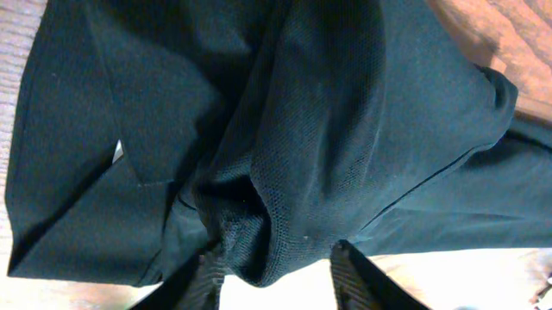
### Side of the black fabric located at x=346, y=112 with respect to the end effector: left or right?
right

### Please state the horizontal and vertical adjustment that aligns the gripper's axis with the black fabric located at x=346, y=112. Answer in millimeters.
27 to the right, 40 up

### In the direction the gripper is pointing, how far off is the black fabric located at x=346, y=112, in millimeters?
33

